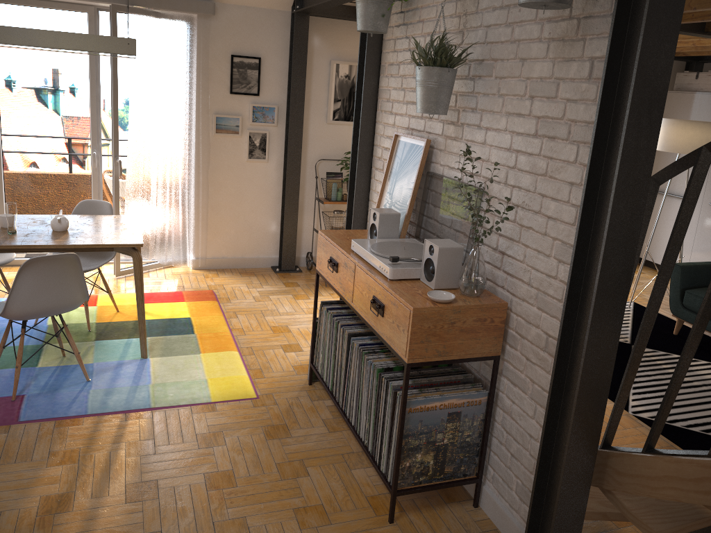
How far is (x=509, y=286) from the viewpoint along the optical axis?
8.30ft

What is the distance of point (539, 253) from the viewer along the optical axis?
2352mm

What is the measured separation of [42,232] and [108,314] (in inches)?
37.3

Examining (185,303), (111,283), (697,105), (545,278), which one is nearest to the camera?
(545,278)

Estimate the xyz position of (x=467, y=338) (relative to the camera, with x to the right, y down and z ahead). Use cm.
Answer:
(45, 39, 247)

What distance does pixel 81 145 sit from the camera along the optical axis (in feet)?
17.7

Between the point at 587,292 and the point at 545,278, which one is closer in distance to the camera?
the point at 587,292

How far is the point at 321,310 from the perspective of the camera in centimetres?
350

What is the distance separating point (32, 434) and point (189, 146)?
298 cm

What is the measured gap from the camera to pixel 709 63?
697 cm

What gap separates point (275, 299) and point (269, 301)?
7 cm

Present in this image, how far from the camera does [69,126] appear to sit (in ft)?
17.5

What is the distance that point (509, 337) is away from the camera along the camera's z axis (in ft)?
8.32

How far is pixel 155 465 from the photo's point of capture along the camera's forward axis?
2.84m

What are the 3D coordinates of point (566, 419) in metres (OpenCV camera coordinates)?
(0.74, 0.63, 2.15)

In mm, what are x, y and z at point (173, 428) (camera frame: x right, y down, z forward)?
(-931, 961, 3141)

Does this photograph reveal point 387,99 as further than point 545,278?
Yes

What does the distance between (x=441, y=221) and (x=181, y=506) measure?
173cm

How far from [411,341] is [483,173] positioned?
33.0 inches

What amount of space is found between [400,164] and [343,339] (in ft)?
3.28

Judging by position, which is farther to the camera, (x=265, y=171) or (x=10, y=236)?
(x=265, y=171)

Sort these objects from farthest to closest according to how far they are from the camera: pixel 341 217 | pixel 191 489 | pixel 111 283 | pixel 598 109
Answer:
pixel 341 217
pixel 111 283
pixel 191 489
pixel 598 109

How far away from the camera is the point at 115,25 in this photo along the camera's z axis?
4838 mm
